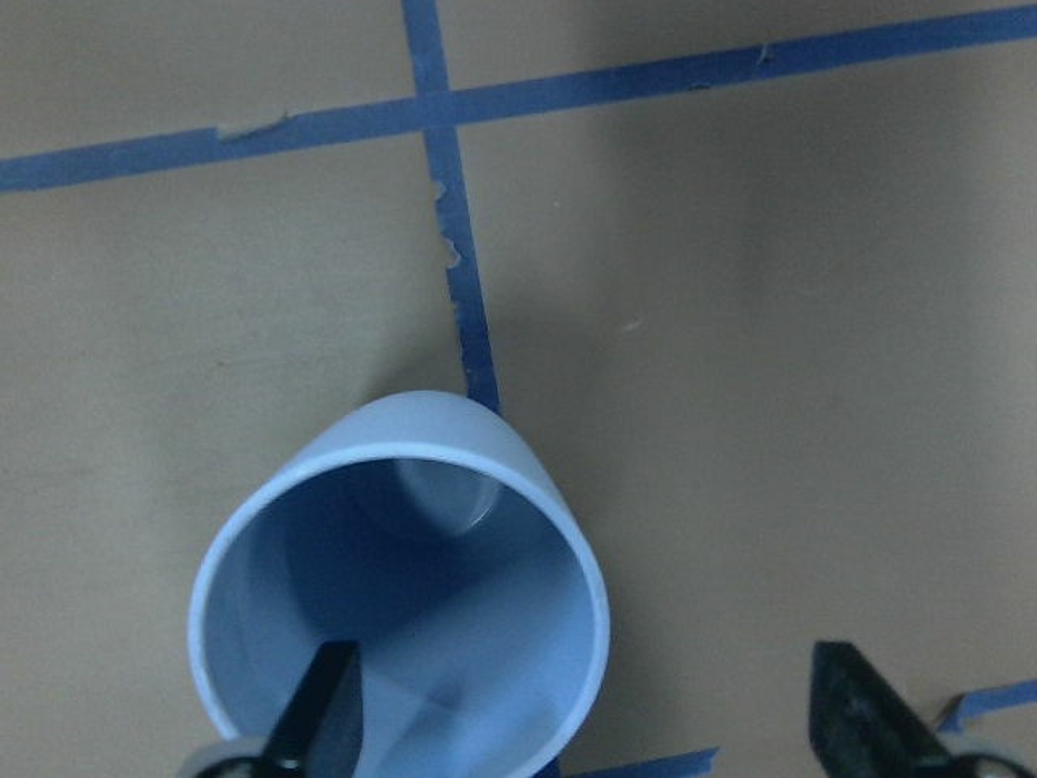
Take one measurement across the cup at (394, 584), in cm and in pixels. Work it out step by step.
Actual span ~ 7.5 cm
Edges: (195, 584), (605, 584)
Span in pixels = 605 - 195 = 410 px
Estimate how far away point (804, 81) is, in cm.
22.9
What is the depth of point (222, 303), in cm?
22.8
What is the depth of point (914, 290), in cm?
24.5
